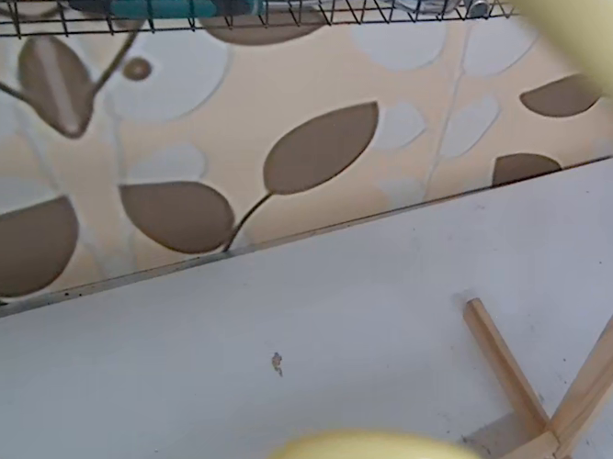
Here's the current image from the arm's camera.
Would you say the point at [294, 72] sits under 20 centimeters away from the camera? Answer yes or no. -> No.
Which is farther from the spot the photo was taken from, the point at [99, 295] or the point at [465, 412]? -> The point at [99, 295].
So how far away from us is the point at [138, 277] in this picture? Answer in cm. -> 58 centimeters.
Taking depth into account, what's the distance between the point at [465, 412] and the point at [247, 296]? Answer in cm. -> 20 centimeters.
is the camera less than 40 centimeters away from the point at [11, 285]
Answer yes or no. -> No.
